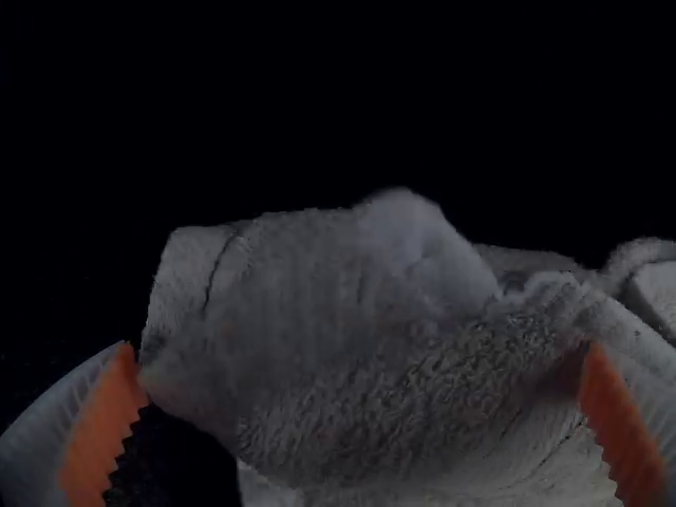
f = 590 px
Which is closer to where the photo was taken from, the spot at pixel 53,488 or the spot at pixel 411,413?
The spot at pixel 53,488.
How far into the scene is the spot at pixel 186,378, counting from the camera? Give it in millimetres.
132 mm.
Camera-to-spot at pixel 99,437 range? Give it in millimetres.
100 mm.
